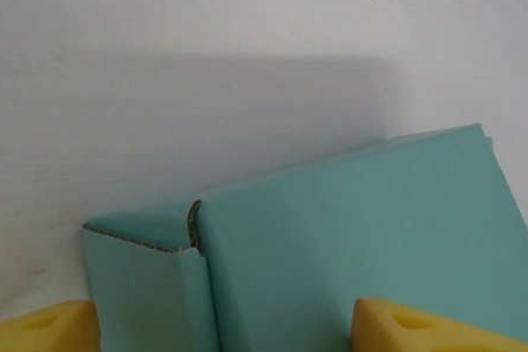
**How far does the hand need to go straight ahead to be even with the paper box located at (x=352, y=259) in centimetres?**
1.2 centimetres.

**What would it take, sideways and vertically, for the arm to point at the paper box located at (x=352, y=259)?
A) left by 3.0 centimetres and up by 0.7 centimetres
B) right by 3.0 centimetres and up by 0.7 centimetres**
B) right by 3.0 centimetres and up by 0.7 centimetres

